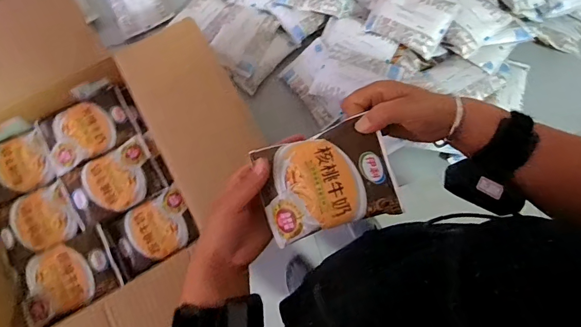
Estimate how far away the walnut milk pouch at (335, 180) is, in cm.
38.0
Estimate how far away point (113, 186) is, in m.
0.596
